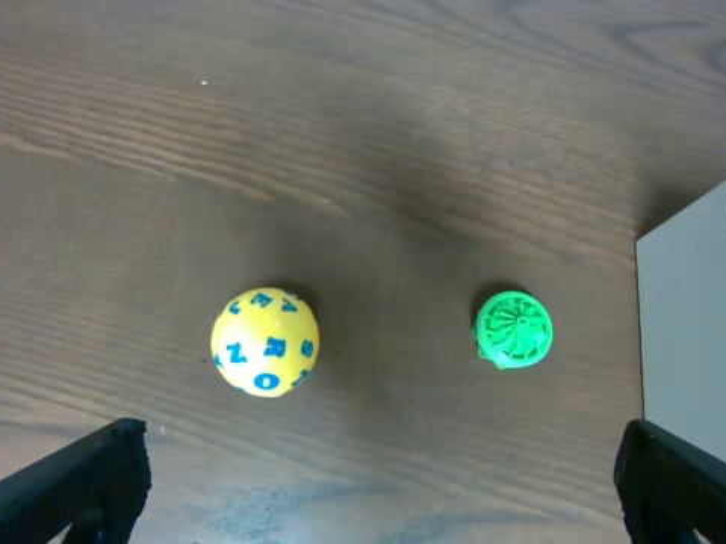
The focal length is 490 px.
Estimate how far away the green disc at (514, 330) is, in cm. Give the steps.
Real size: about 5.1 cm
Edge pixels: (474, 330), (551, 330)
Apparent size = 551 - 474 = 77 px
Depth = focal length * real size / apparent size = 490 * 5.1 / 77 = 32.5 cm
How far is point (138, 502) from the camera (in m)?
0.09
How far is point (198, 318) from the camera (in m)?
0.34
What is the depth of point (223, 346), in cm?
28.2
